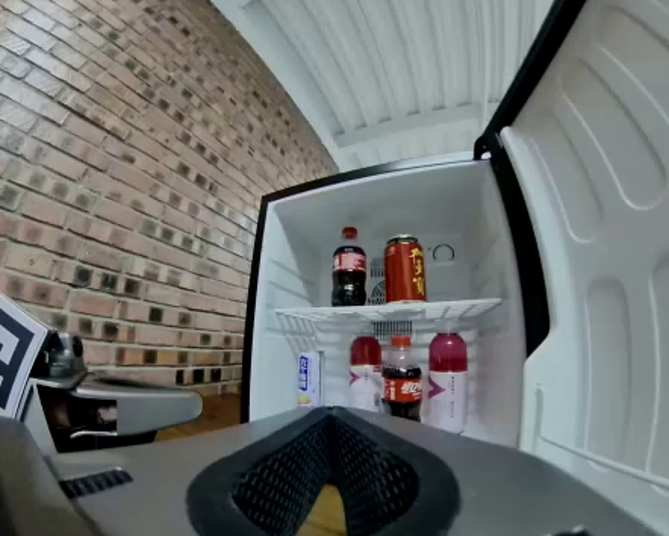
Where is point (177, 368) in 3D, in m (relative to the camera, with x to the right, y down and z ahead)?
(-0.475, 0.289, 0.568)

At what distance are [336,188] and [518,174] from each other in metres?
0.261

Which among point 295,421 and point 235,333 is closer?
point 295,421

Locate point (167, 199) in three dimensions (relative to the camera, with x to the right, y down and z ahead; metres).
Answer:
(-0.511, -0.224, 0.613)

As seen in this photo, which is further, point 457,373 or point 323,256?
point 323,256

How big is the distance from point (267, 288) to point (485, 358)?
380mm

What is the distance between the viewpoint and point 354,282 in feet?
1.270

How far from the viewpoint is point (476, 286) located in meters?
0.382

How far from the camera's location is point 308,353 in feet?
1.282

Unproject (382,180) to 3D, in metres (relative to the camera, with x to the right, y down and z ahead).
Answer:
(0.074, -0.138, 0.351)

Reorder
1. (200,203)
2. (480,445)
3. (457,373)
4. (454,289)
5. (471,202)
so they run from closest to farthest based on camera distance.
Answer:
(480,445) → (457,373) → (471,202) → (454,289) → (200,203)

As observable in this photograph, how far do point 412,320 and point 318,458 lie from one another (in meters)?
0.406

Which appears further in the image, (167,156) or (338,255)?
(167,156)

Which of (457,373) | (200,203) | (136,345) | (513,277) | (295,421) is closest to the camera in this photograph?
(295,421)

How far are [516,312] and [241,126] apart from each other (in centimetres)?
114.5

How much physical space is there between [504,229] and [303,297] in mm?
381

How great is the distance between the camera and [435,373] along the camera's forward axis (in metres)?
0.319

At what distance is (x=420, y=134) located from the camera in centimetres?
180.9

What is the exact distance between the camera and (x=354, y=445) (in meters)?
0.077

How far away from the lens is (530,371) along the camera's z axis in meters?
0.131

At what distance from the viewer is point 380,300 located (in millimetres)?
479

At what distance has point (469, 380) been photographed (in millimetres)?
341

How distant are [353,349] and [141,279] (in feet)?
1.950
